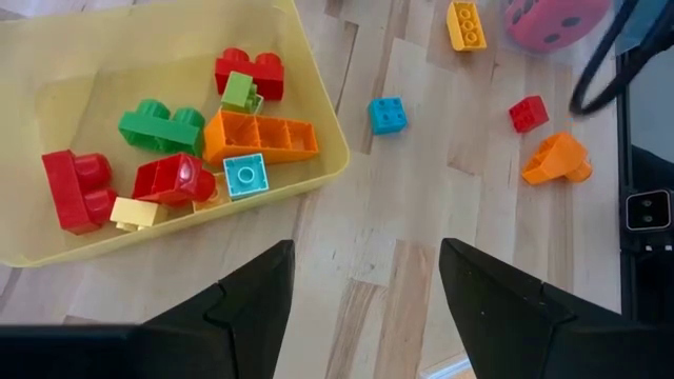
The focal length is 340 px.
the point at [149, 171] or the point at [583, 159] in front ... The point at [149, 171].
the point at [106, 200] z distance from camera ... 278 mm.
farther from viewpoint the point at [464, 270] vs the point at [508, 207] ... The point at [508, 207].
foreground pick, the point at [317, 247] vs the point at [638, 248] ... The point at [317, 247].
